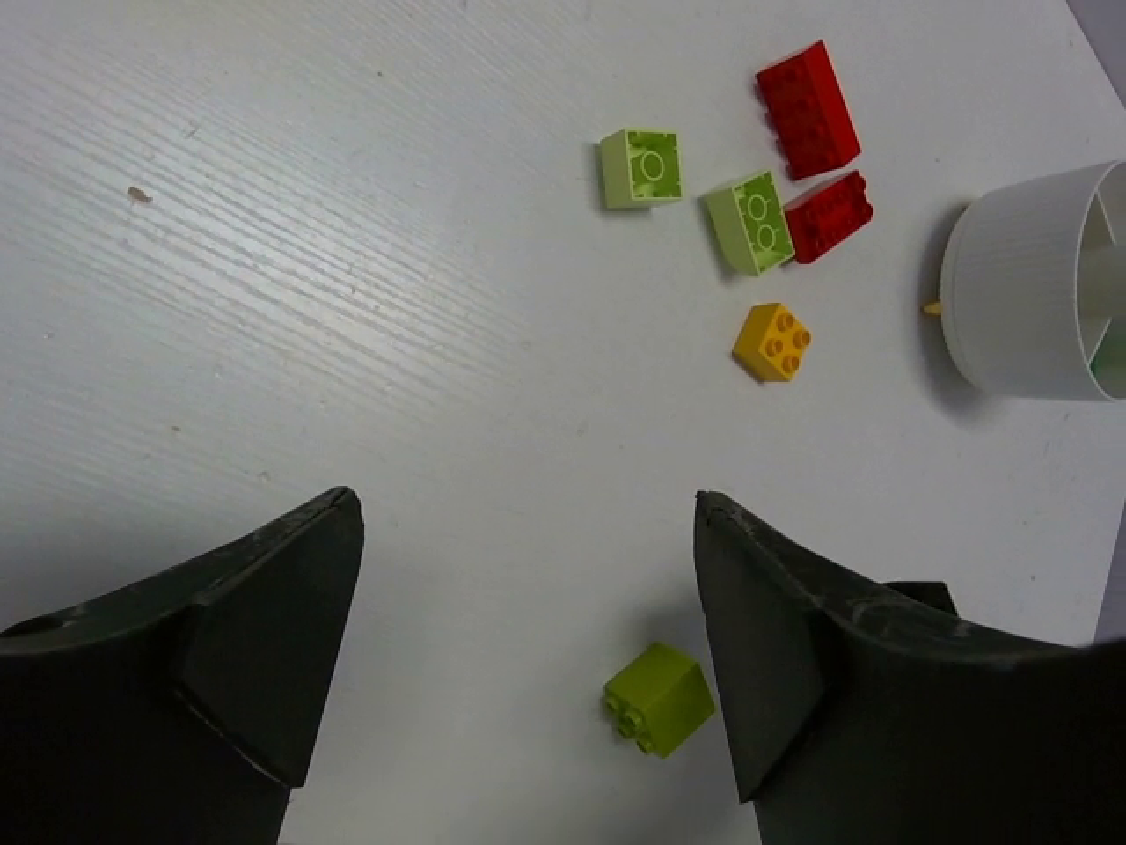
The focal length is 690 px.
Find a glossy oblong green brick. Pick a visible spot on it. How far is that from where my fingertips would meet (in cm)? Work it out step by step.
Where the fingertips would meet: at (525, 506), depth ≈ 14.9 cm
Glossy oblong green brick: at (748, 219), depth ≈ 35.3 cm
Forward = object depth − fingertip depth = 35.3 − 14.9 = 20.4 cm
Right of the fingertips ≈ 10.7 cm
Down from the fingertips ≈ -12.4 cm
Straight-line distance = √(forward² + right² + down²) = √(20.4² + 10.7² + (-12.4)²) = 26.2 cm
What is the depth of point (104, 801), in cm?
6.8
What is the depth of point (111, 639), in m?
0.068
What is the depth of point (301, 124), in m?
0.255
